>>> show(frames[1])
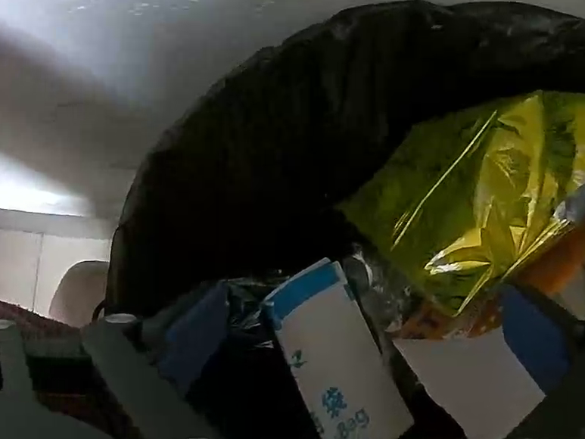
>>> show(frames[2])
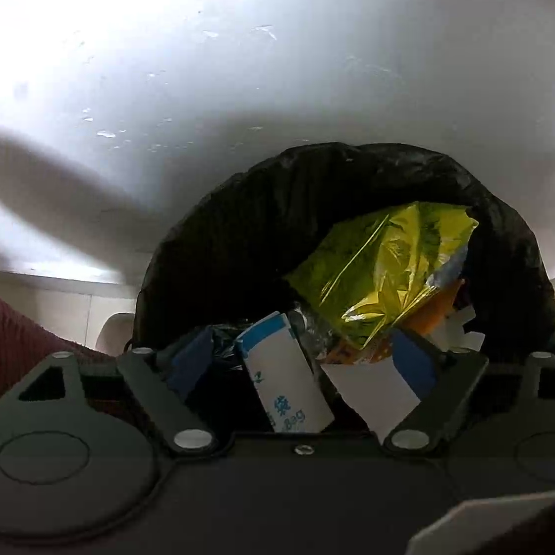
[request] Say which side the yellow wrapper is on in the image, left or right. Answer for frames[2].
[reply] right
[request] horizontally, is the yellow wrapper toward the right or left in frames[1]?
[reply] right
